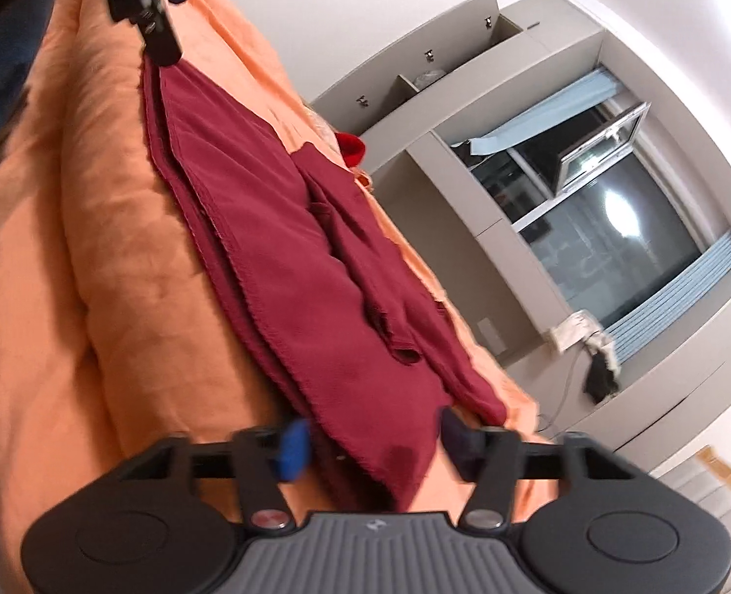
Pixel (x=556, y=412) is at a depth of 65.5 in.
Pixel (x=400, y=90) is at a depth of 90.3 in.
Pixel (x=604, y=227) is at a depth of 92.6 in.
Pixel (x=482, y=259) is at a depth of 94.6 in.
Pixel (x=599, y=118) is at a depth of 87.6 in.
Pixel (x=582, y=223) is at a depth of 94.9 in.
